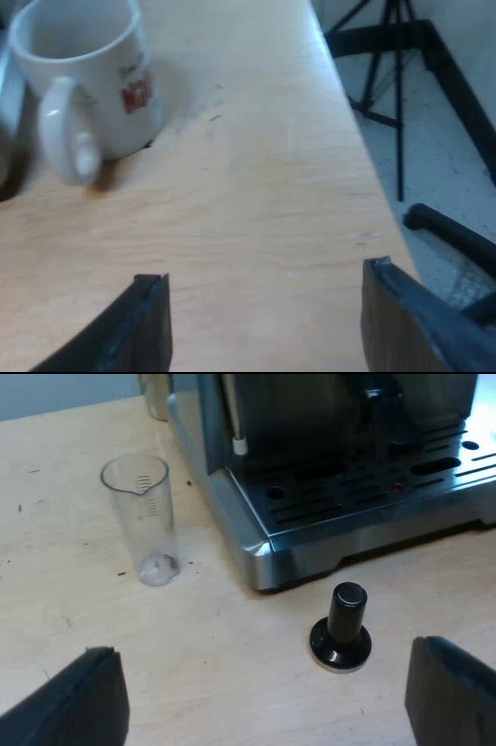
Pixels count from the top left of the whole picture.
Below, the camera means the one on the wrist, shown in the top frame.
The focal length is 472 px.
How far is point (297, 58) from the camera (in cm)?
42.2
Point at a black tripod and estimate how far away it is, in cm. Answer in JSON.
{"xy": [399, 85], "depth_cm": 119.2}
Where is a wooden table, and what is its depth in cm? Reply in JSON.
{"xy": [256, 216], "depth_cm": 32.8}
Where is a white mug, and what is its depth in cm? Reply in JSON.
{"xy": [89, 81], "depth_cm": 29.7}
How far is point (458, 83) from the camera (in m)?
1.338
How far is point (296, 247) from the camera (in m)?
0.313
